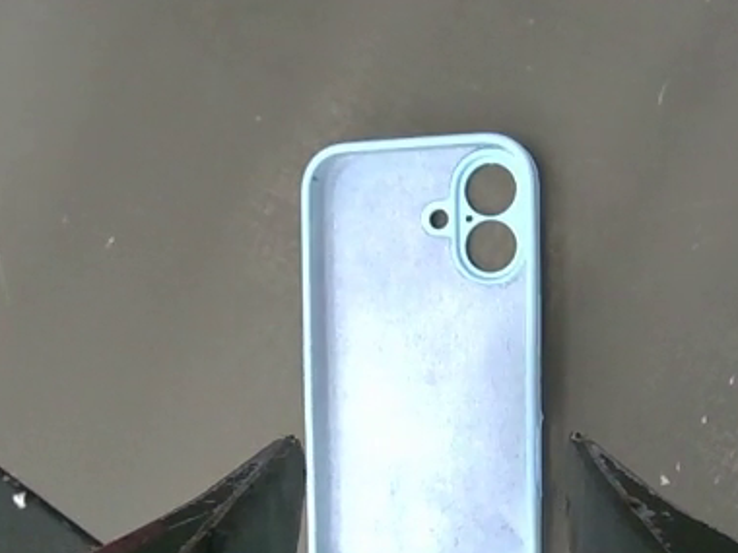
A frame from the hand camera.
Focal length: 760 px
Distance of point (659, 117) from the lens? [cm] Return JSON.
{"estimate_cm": 22.3}
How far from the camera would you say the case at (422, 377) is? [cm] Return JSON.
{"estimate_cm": 24.4}
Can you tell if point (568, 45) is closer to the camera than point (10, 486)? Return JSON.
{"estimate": true}
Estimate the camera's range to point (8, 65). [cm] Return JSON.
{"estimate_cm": 30.6}
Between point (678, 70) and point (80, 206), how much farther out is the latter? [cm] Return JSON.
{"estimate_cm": 7.3}
